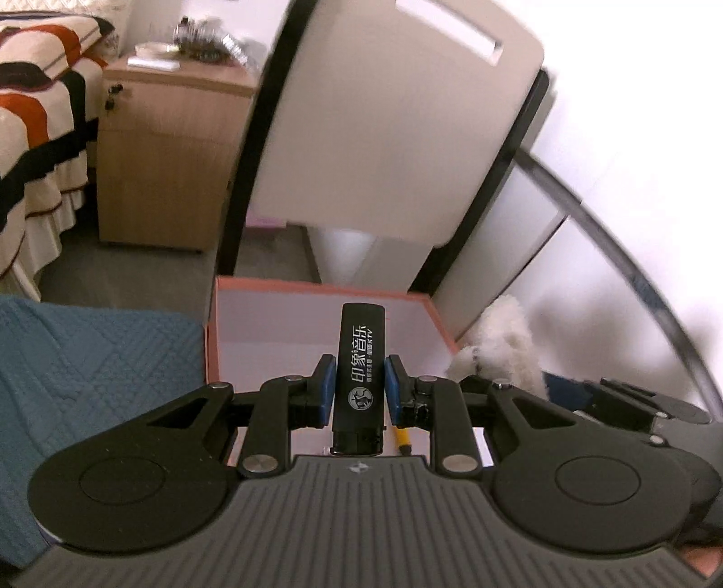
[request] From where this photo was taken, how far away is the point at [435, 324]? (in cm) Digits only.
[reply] 46.3
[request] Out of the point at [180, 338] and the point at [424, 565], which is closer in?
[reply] point at [424, 565]
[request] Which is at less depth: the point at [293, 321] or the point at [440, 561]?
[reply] point at [440, 561]
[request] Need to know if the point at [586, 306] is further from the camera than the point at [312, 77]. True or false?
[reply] true
